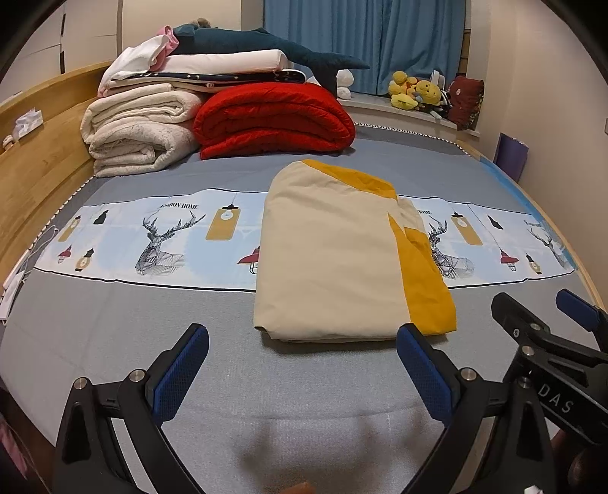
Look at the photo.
(1) Find the grey printed bedsheet. Give the pixel, then the depth in centimeters.
Solution: (114, 334), 29 centimetres
(2) Can the camera see the cream-and-mustard cotton garment right now? (yes/no)
Solution: yes
(3) So how far away from us is point (209, 441) in this picture? Give it in centimeters. No need to be exact. Reply in plain English.
Solution: Somewhere near 21 centimetres.
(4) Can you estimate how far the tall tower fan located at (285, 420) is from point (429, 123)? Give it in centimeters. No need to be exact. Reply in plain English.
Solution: I can't find the tall tower fan in this picture.
